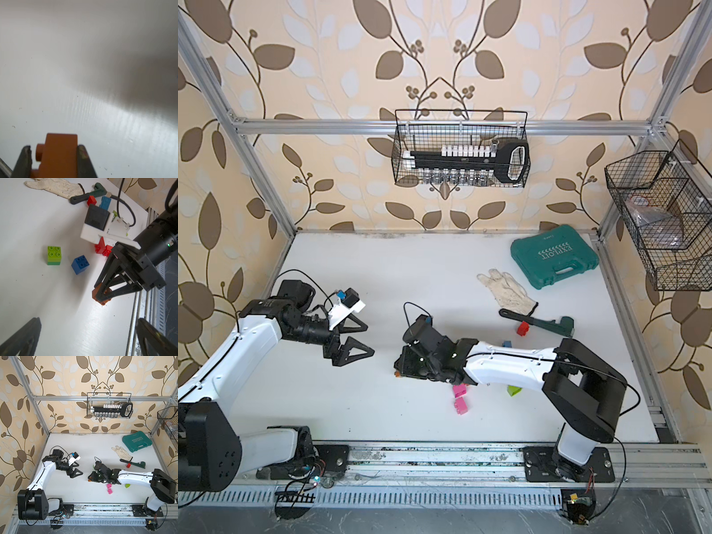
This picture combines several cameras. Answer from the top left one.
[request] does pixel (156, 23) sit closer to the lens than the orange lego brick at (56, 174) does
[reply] No.
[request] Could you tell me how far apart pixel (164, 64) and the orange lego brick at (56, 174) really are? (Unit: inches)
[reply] 4.0 inches.
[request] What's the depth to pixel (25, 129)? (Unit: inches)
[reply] 8.7 inches.
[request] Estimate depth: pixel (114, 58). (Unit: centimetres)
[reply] 14.8 centimetres.
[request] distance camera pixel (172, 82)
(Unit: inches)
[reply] 5.3 inches.
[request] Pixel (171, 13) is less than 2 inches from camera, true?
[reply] No.
